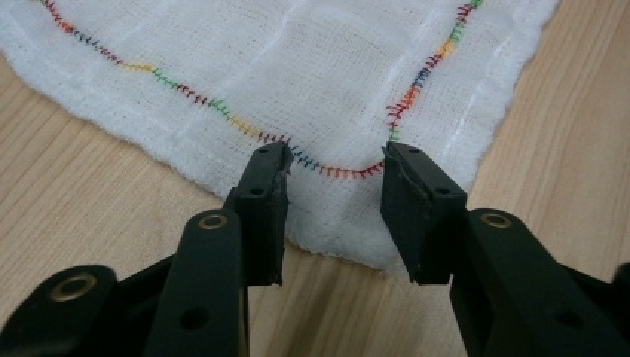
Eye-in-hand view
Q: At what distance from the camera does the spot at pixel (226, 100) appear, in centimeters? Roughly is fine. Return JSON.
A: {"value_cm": 12}
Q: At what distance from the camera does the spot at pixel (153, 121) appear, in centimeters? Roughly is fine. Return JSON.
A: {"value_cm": 12}
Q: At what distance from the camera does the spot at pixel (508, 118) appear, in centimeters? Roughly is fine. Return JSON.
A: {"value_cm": 12}
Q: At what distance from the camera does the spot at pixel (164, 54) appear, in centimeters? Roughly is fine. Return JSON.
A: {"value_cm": 13}
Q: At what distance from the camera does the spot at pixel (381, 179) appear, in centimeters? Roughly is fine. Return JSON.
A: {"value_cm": 11}
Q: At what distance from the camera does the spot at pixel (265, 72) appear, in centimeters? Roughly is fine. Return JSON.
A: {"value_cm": 13}
